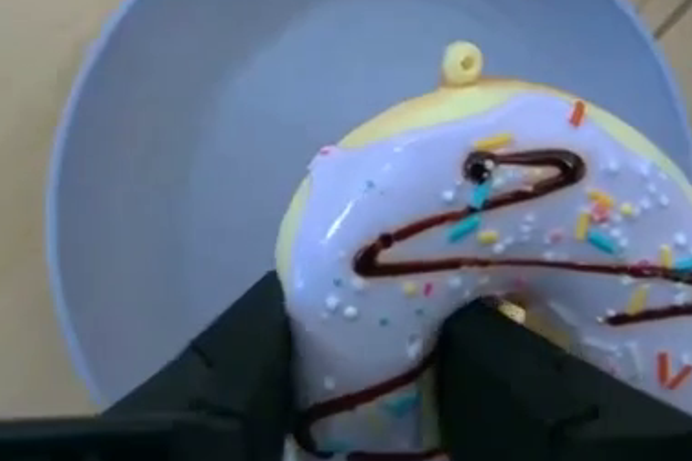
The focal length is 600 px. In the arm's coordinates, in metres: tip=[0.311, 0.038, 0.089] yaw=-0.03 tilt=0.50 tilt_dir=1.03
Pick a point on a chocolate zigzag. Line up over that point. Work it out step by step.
Chocolate zigzag: pixel (526, 262)
Spot straight below the gripper: (265, 277)
Gap right in the image ≈ 0.014 m
Gap up in the image ≈ 0.008 m
Image right, in the arm's axes = (cos(yaw), sin(yaw)) = (cos(-0.03), sin(-0.03)) = (1.000, -0.030)
Image up, in the arm's axes = (-sin(yaw), cos(yaw)) = (0.030, 1.000)
Move = gap right · image right + gap up · image up = 0.014 · (1.000, -0.030) + 0.008 · (0.030, 1.000) = (0.014, 0.008) m
Target = tip + move = (0.311, 0.038) + (0.014, 0.008) = (0.325, 0.046) m
Length of the move = √(0.014² + 0.008²) = 0.016 m
Lined up to begin with (within 0.02 m)? 0.016 < 0.02, so yes
